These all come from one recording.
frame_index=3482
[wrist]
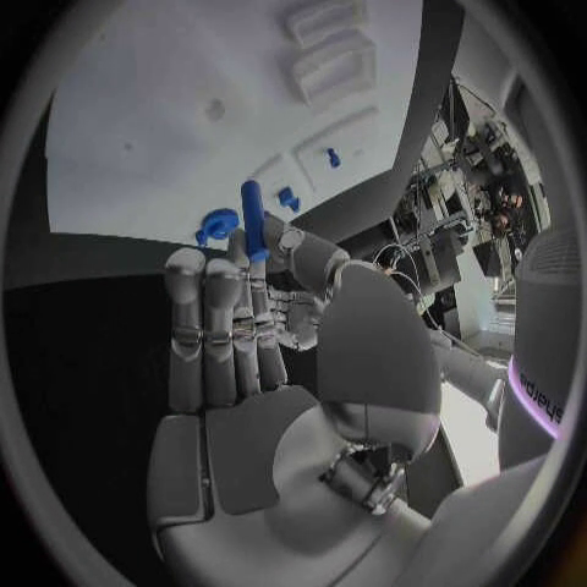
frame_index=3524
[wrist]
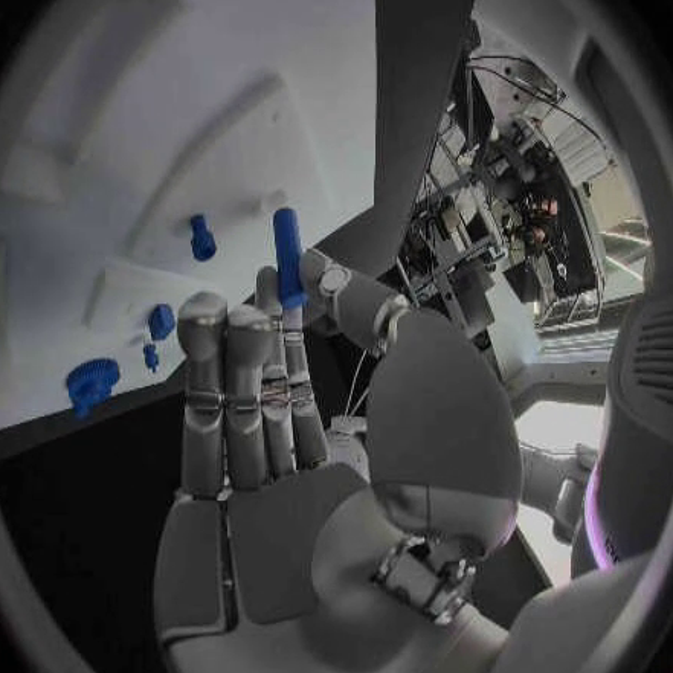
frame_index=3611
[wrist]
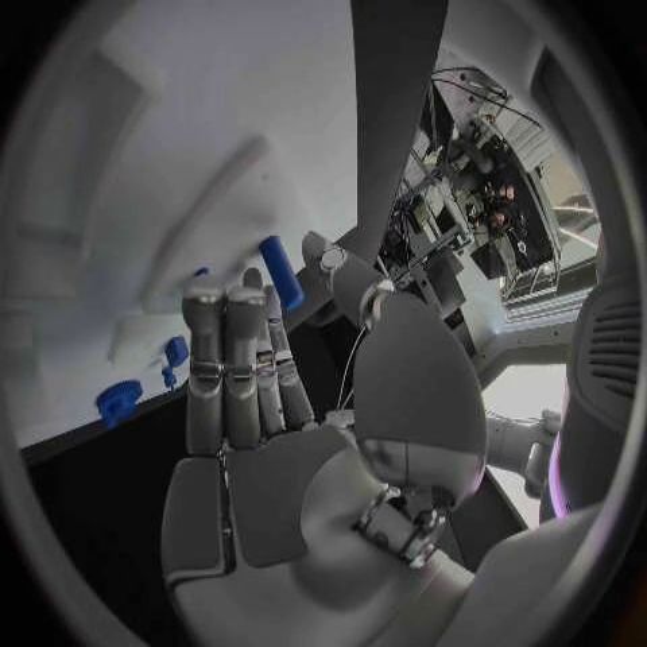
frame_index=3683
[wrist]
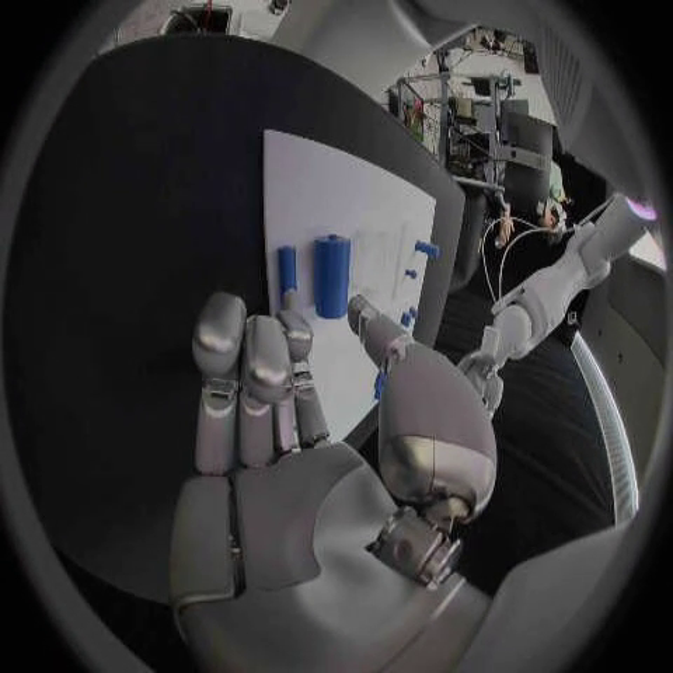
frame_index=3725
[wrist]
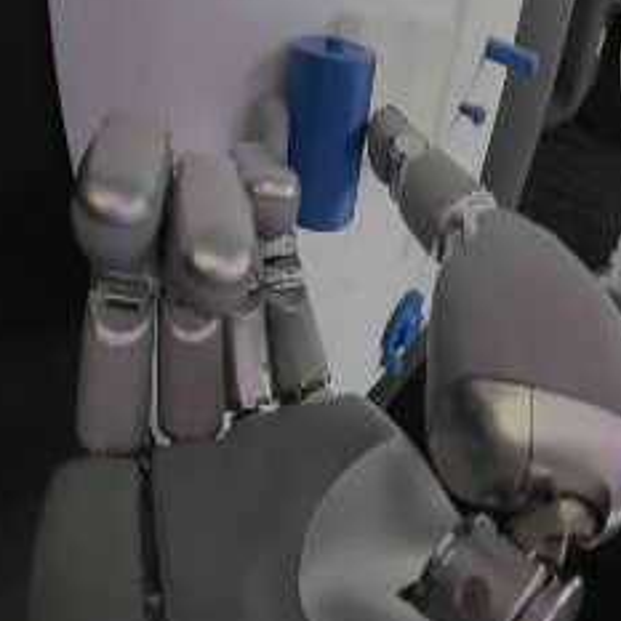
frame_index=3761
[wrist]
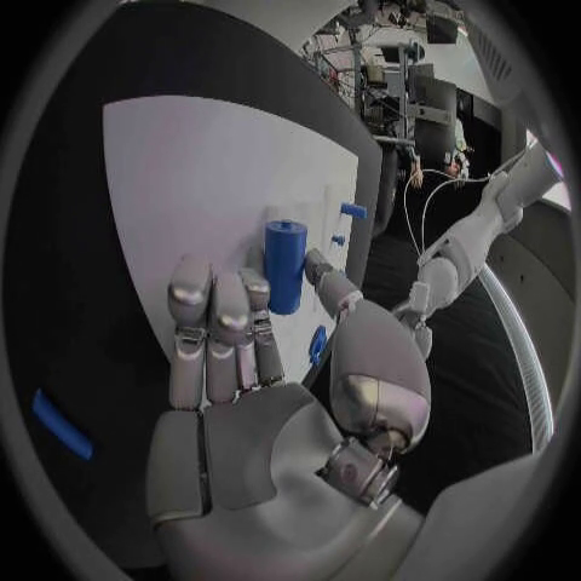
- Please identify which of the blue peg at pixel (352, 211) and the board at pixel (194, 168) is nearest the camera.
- The board
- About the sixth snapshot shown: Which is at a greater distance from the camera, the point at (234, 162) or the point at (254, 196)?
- The point at (254, 196)
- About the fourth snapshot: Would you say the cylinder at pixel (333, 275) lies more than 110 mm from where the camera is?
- Yes
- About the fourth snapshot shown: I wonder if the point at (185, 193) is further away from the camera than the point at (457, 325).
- No
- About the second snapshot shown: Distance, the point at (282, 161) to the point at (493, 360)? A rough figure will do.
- Approximately 4105 mm
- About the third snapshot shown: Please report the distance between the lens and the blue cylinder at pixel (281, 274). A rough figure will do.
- Approximately 114 mm
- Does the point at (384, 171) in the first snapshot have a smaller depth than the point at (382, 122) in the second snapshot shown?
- No
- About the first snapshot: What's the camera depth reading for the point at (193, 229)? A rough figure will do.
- Approximately 234 mm
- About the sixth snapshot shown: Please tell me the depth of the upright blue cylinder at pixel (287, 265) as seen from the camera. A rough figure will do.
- Approximately 136 mm
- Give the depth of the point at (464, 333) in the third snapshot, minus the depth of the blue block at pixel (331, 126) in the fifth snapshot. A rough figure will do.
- 2850 mm
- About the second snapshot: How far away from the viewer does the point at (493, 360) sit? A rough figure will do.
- Approximately 3036 mm
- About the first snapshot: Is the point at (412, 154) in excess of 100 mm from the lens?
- Yes
